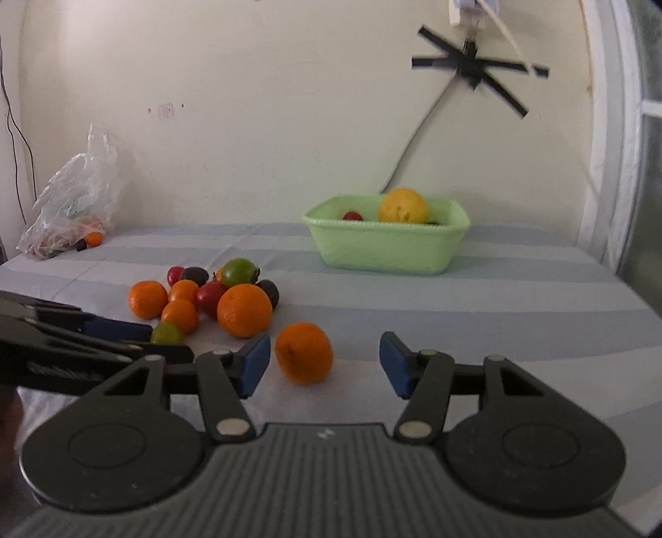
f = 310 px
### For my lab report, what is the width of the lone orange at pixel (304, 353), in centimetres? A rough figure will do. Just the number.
3

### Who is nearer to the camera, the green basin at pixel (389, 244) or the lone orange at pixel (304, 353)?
lone orange

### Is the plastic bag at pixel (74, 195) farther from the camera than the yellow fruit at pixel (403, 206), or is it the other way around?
plastic bag

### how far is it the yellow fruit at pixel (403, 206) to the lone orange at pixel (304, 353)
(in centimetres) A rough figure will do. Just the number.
25

